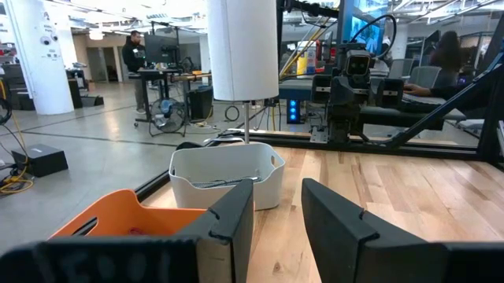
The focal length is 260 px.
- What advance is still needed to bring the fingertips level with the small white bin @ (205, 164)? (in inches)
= 14.9
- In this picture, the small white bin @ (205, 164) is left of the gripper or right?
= left
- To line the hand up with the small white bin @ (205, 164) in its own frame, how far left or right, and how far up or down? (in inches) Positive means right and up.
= (-4.3, -6.4)
